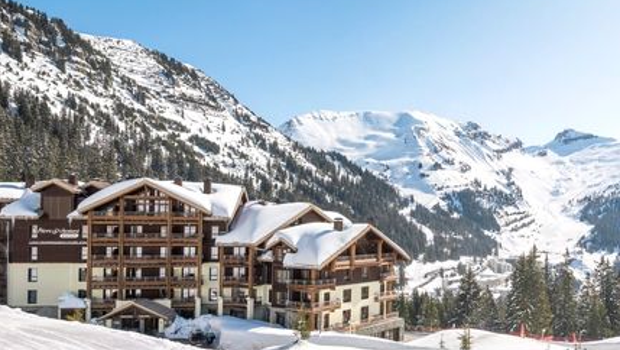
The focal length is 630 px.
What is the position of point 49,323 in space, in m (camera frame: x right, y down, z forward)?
(-13.28, 7.57, 31.98)

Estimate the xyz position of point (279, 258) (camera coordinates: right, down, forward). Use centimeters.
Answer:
(-282, 765, 5807)

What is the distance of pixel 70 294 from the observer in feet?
193

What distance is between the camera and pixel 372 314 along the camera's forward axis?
208 ft

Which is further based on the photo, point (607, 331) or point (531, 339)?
point (607, 331)

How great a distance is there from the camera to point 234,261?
199 feet

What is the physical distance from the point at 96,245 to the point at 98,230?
1.41m

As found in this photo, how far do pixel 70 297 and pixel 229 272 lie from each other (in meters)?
14.7

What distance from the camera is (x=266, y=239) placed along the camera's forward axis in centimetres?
5957

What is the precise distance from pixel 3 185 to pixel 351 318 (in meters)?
37.0

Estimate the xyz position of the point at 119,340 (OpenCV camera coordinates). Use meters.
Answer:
(-8.24, 7.15, 27.14)

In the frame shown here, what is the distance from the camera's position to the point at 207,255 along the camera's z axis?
203 feet

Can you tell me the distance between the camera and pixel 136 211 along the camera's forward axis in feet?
198

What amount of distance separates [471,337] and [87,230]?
38210mm

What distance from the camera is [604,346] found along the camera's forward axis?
58087 millimetres

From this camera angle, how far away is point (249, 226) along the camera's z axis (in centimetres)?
6185

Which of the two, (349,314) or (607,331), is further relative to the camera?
(607,331)

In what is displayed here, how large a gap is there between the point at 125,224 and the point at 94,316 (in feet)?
28.8

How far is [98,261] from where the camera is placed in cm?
5884

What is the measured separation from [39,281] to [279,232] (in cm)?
2308
